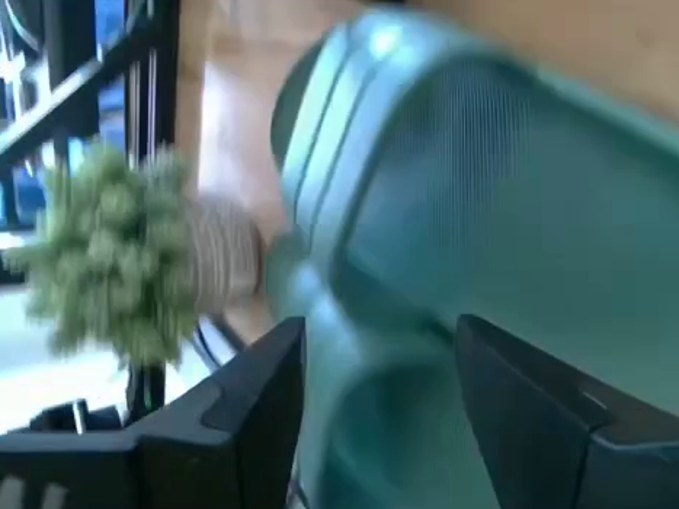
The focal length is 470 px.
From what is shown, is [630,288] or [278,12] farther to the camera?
[278,12]

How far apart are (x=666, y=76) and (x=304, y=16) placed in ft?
0.654

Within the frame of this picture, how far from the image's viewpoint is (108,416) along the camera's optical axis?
1.852ft

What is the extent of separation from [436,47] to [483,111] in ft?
0.080

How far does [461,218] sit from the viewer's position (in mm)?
167

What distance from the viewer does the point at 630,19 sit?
5.55 inches

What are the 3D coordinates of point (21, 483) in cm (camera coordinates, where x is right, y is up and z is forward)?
(-2.5, -1.8, 3.6)

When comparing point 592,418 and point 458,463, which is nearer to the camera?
point 592,418

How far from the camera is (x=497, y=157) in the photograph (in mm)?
153

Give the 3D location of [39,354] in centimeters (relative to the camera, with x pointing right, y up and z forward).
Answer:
(-189.9, -63.2, 297.4)

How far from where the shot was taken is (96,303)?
276 millimetres

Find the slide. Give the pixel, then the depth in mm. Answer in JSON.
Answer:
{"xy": [508, 182], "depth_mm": 155}

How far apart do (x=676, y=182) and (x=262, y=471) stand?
0.132 meters

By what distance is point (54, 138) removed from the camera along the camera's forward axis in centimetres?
41.0

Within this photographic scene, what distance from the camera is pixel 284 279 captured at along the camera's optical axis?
0.240m

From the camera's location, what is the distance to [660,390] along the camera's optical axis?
0.141m

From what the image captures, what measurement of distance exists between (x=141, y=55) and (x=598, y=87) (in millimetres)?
401

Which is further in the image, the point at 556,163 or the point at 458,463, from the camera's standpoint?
the point at 458,463
